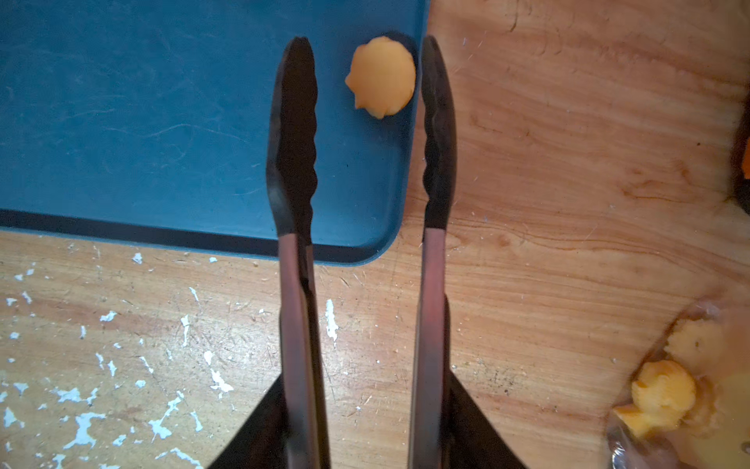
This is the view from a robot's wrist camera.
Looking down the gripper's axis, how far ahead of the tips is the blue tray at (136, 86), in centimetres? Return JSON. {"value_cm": 12.2}
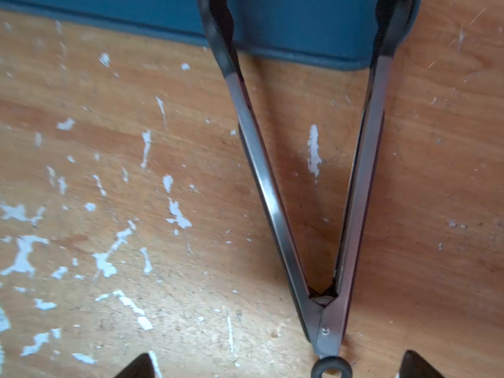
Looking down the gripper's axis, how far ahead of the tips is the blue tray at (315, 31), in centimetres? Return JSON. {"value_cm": 11.8}
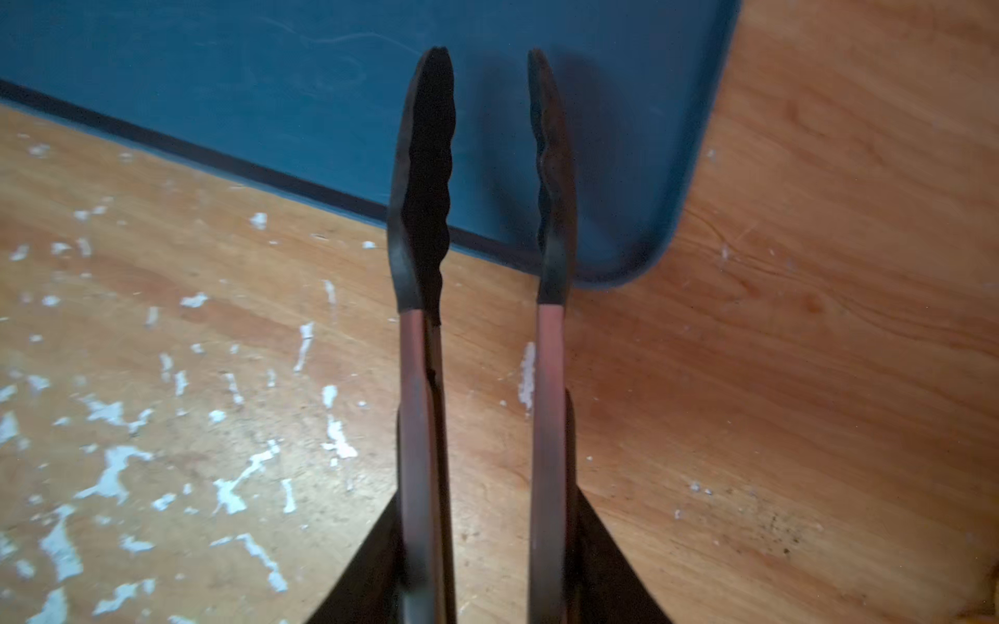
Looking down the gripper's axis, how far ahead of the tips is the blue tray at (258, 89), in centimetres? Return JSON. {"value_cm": 11.3}
